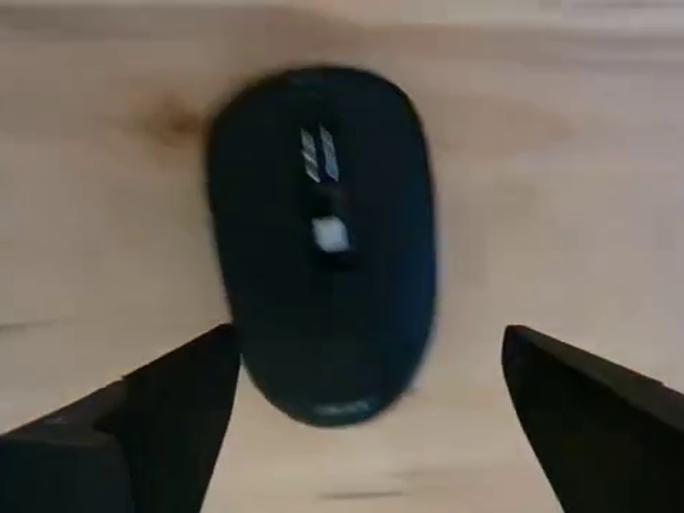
Operator: What distance separates the spot at pixel (375, 101) from the camera? Use cm.
Robot: 11.9 centimetres.
Operator: In this picture, how far from the camera is the mouse @ (325, 242)? Use cm.
Robot: Its depth is about 12.1 centimetres.
Operator: Estimate, in the real 3D scene, the distance from the mouse @ (325, 242) to the spot at pixel (3, 201). Use cm.
Robot: About 8.9 centimetres.
Operator: Give the 3D distance separating the spot at pixel (200, 153) and the spot at pixel (375, 101). Use cm.
Robot: Roughly 5.0 centimetres in a straight line.
Operator: Depth-wise, how much farther is the spot at pixel (569, 191) than the spot at pixel (200, 153)? Use cm.
Robot: Estimated 2.8 centimetres.
Operator: Is it the case that the spot at pixel (272, 436) lies farther from the camera than the spot at pixel (519, 403)? Reply YES or NO.
Robot: YES
Operator: Does the gap between the lens and the spot at pixel (287, 399) exceed 11 centimetres? Reply YES or NO.
Robot: YES
